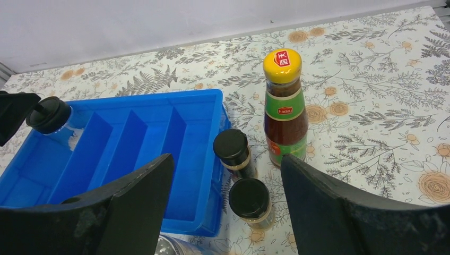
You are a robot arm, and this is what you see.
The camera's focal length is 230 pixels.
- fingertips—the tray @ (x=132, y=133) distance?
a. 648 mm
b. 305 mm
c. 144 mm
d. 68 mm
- b.
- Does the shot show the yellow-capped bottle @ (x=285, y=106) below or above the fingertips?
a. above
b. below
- a.
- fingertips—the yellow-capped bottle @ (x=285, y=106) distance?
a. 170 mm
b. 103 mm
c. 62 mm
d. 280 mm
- b.
